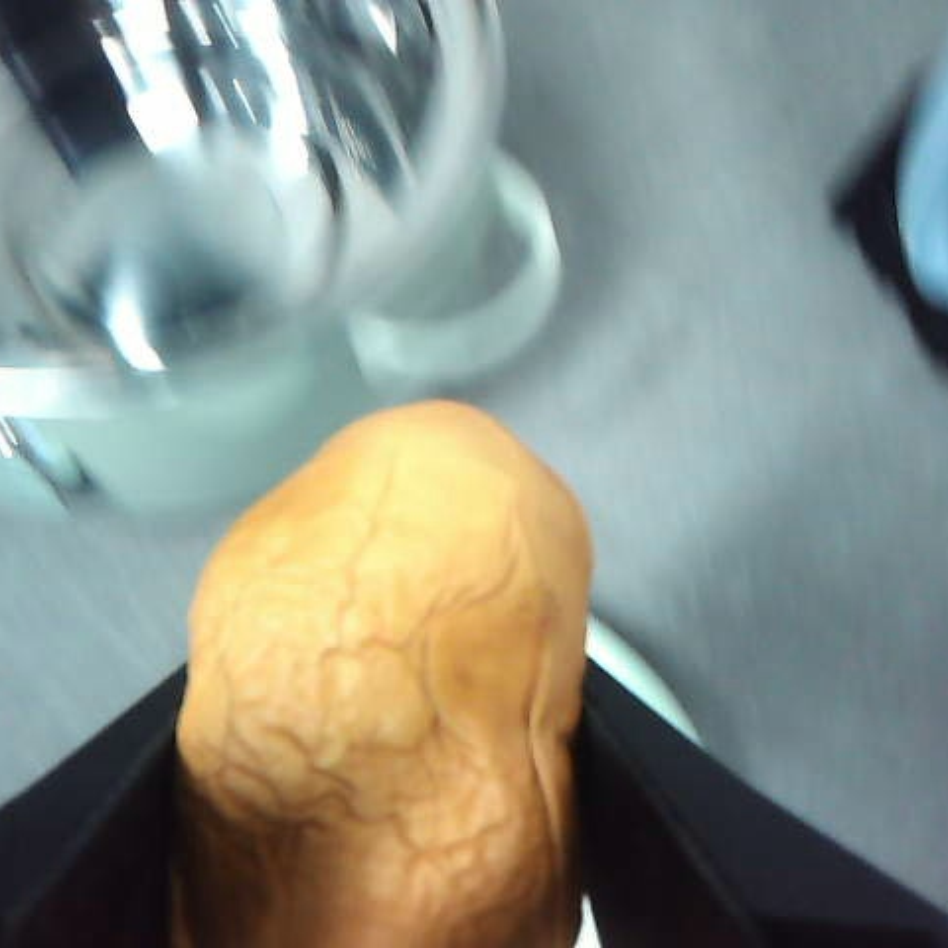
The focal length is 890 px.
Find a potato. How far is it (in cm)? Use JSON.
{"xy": [382, 711], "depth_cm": 8.3}
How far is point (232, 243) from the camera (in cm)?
37.0
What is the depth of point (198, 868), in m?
0.089
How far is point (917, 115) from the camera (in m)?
0.295
